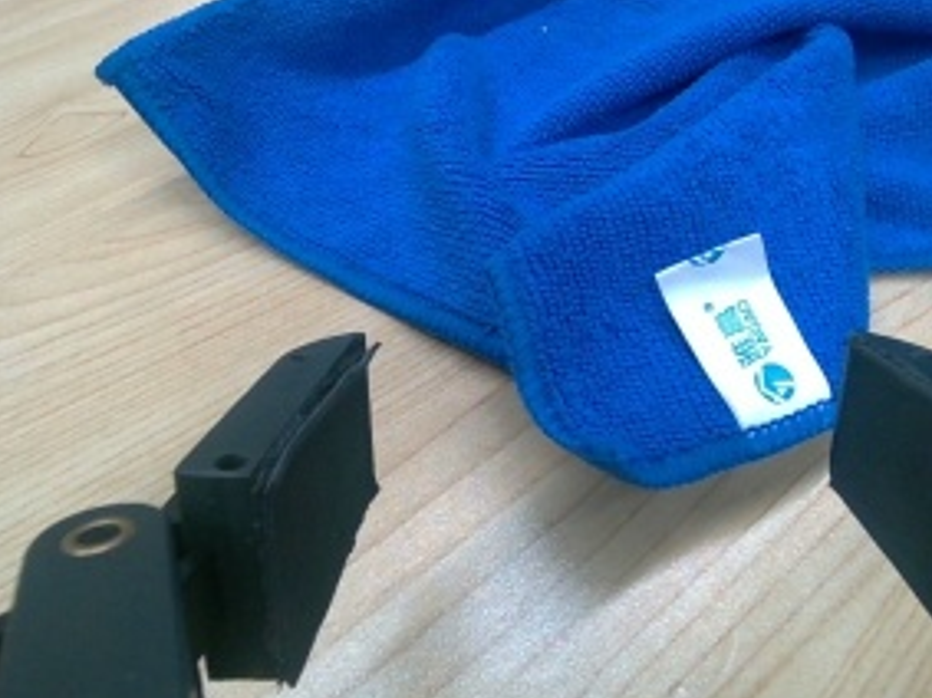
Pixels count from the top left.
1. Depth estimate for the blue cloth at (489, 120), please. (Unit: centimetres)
20 cm
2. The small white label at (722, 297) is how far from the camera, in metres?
0.15 m
